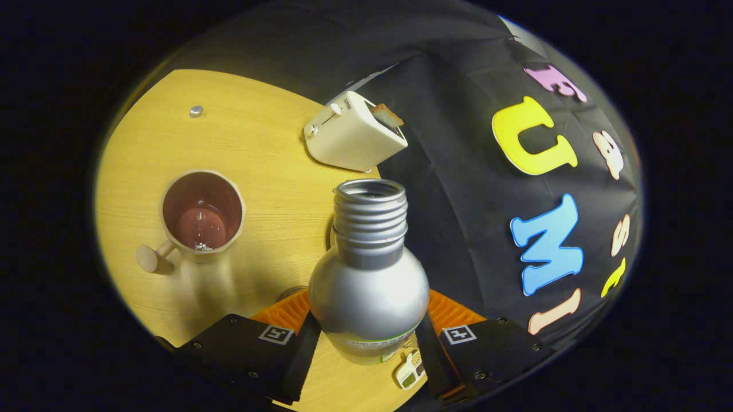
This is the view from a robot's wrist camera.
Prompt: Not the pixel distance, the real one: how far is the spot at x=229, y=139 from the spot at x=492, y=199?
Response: 0.697 meters

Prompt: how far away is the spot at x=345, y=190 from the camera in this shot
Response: 0.080 meters

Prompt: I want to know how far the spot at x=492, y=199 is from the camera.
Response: 0.498 meters

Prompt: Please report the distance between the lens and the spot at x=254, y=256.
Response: 0.227 meters

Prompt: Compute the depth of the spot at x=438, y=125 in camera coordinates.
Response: 0.564 meters

